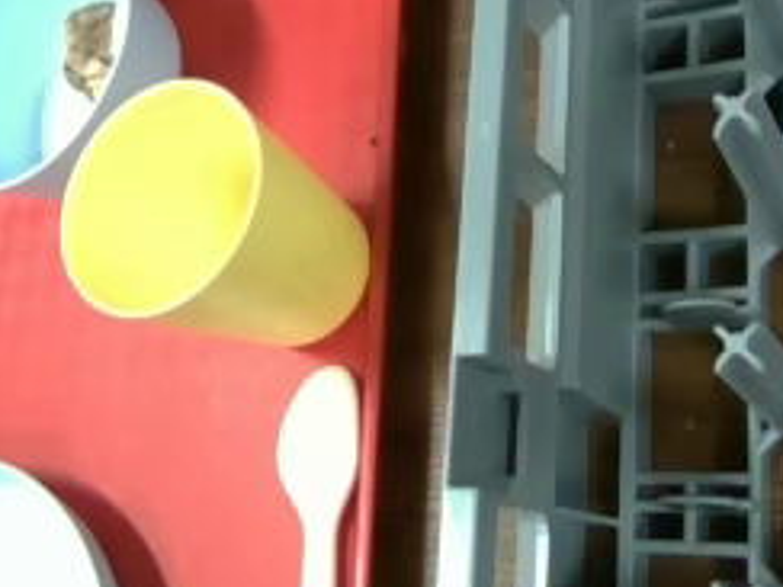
Suppose the yellow cup moved straight down the image without any sideways drift. Would it end up in the right half of the frame? Answer: no
Say someone nudges the yellow cup straight toward the middle of the picture. Would it slide right or left? Answer: right
